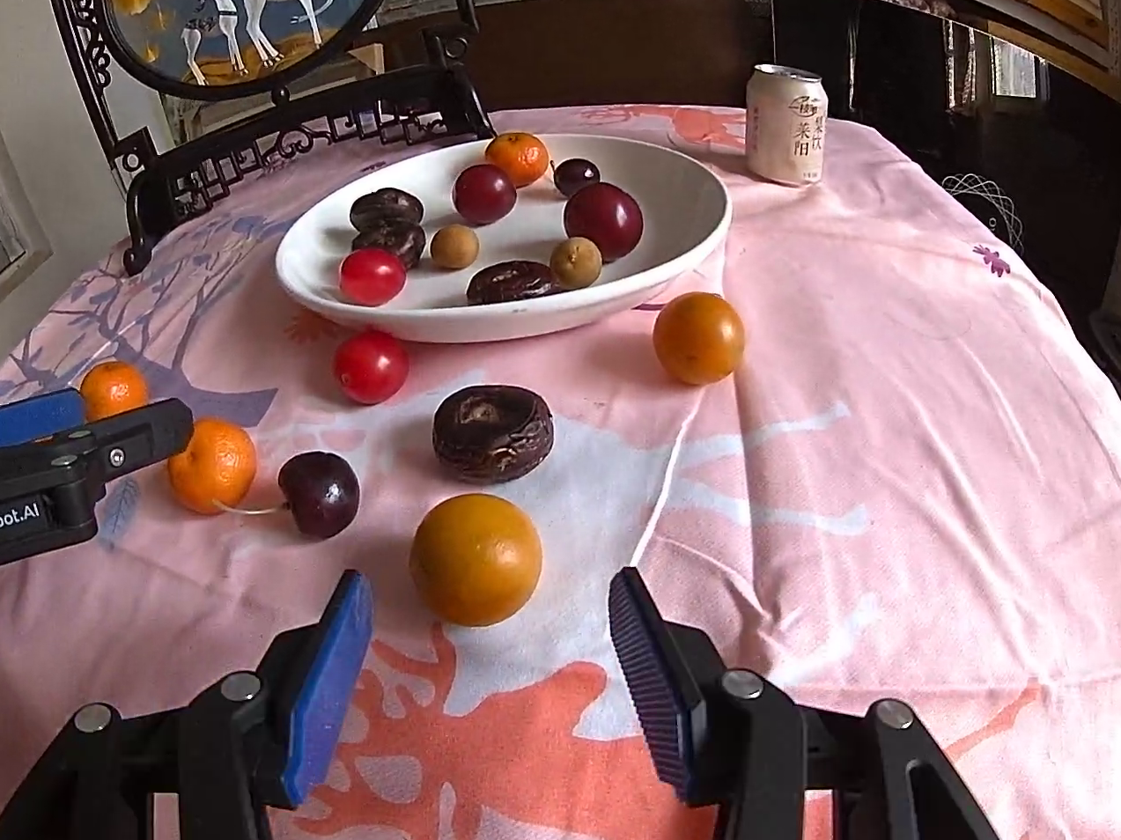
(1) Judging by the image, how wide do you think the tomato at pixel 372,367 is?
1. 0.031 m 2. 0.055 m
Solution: 1.
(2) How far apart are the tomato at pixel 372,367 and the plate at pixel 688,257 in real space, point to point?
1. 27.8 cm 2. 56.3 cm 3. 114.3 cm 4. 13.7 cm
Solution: 4.
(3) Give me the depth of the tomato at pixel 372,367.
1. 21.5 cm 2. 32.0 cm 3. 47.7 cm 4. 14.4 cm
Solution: 1.
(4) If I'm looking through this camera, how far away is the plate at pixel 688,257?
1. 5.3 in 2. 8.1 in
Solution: 2.
